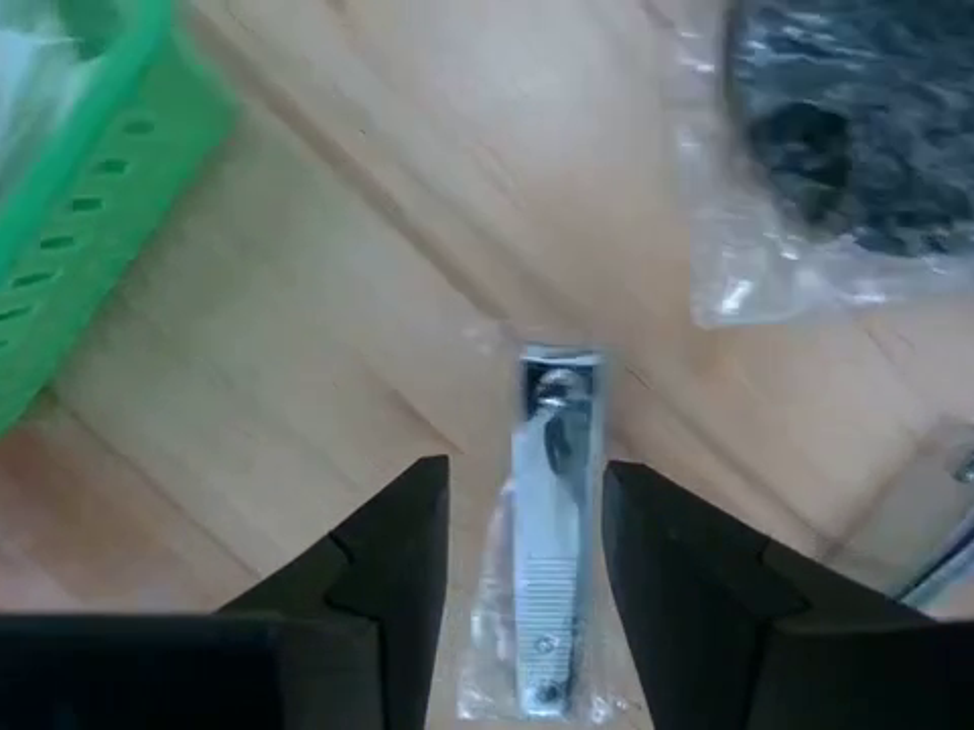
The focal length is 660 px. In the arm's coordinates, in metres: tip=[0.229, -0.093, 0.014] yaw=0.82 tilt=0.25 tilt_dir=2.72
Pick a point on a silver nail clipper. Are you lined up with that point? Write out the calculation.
Silver nail clipper: at (546, 532)
Where the gripper would land: (524, 450)
Offset right in the picture: about 0.004 m
Offset up in the picture: about -0.016 m
Picture right, in the arm's axes = (cos(yaw), sin(yaw)) = (cos(0.82), sin(0.82)) = (0.682, 0.731)
Picture up, in the arm's axes = (-sin(yaw), cos(yaw)) = (-0.731, 0.682)
Move = offset right * picture right + offset up * picture up = 0.004 * (0.682, 0.731) + (-0.016) * (-0.731, 0.682) = (0.014, -0.008) m
Target = tip + move = (0.229, -0.093) + (0.014, -0.008) = (0.243, -0.101) m
Distance to move = sqrt(0.014^2 + (-0.008)^2) = 0.016 m
Lined up (within 0.02 m)? 0.016 < 0.02, so yes
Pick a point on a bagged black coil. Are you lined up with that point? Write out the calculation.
Bagged black coil: at (901, 112)
Where the gripper would land: (524, 450)
Offset right in the picture: about 0.065 m
Offset up in the picture: about 0.062 m
Picture right, in the arm's axes = (cos(yaw), sin(yaw)) = (cos(0.82), sin(0.82)) = (0.682, 0.731)
Picture up, in the arm's axes = (-sin(yaw), cos(yaw)) = (-0.731, 0.682)
Move = offset right * picture right + offset up * picture up = 0.065 * (0.682, 0.731) + 0.062 * (-0.731, 0.682) = (-0.001, 0.090) m
Target = tip + move = (0.229, -0.093) + (-0.001, 0.090) = (0.228, -0.003) m
Distance to move = sqrt((-0.001)^2 + 0.090^2) = 0.090 m
Lined up (within 0.02 m)? 0.090 >= 0.02, so no
